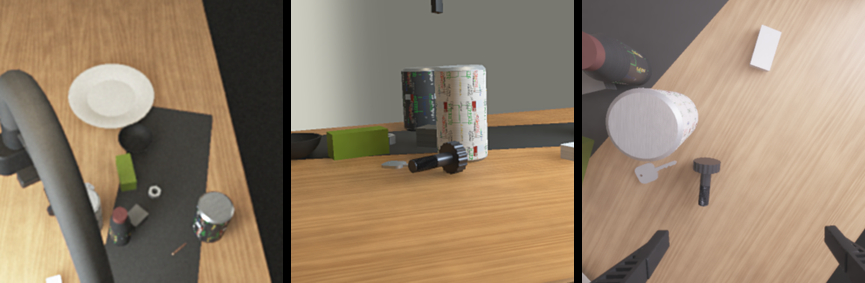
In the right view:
So how far away from us is the block at (764, 48) in this picture? Roughly is fine.
I'd estimate 29 centimetres.
So how far away from us is the point at (804, 160) in this picture? Roughly is fine.
I'd estimate 33 centimetres.
So how far away from us is the bottle at (603, 57) in this picture? Roughly is fine.
I'd estimate 21 centimetres.
So how far away from us is the bolt at (706, 169) in this picture? Roughly is fine.
I'd estimate 30 centimetres.
So how far away from us is the key at (649, 171) in this picture? Roughly is fine.
I'd estimate 34 centimetres.
So how far away from us is the can at (649, 122) in this picture? Roughly is fine.
I'd estimate 20 centimetres.
So how far is the can at (649, 122) from the bolt at (706, 169)? Roughly is fine.
That's roughly 12 centimetres.
How far off is the block at (764, 48) from the bottle at (603, 57)? Roughly is fine.
roughly 18 centimetres
